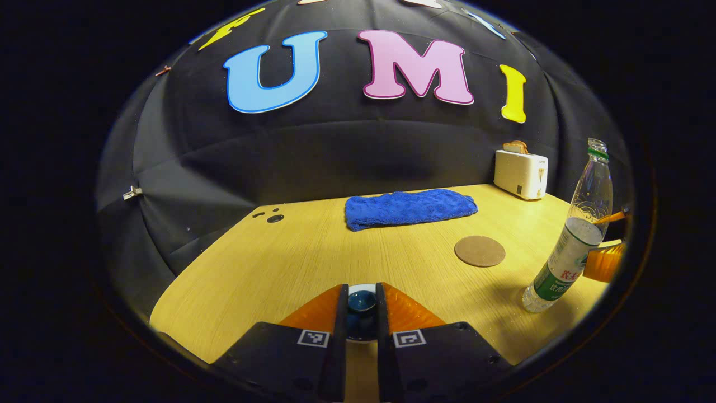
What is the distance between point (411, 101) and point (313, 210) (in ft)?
1.511

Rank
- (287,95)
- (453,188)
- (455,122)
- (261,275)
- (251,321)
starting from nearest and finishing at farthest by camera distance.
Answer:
(251,321)
(261,275)
(287,95)
(455,122)
(453,188)

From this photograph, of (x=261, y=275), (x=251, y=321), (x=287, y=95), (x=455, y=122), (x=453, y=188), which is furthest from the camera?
(x=453, y=188)

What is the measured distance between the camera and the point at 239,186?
512mm

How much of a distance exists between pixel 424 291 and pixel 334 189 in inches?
16.96

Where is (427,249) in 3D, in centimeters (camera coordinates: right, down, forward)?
(11.8, 8.7, 28.8)

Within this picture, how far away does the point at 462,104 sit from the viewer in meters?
0.393

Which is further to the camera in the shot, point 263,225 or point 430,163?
point 430,163

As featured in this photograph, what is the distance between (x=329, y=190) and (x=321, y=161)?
0.110m

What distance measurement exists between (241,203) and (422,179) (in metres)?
0.637

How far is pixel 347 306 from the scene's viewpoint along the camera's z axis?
10.7 cm

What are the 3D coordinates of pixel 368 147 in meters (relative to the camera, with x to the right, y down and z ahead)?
(0.027, -0.186, 0.476)

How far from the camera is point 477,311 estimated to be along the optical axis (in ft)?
0.474

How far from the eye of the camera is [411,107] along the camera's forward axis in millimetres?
408

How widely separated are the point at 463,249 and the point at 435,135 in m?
0.378

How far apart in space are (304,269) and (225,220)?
1.627 ft

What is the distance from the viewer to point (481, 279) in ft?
0.632

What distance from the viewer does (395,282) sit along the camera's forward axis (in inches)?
8.94

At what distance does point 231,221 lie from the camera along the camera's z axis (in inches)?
21.83

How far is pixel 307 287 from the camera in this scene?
0.762 ft

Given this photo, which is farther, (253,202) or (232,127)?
(253,202)

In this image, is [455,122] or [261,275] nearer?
[261,275]

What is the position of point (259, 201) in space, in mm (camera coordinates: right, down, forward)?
(-347, -19, 559)
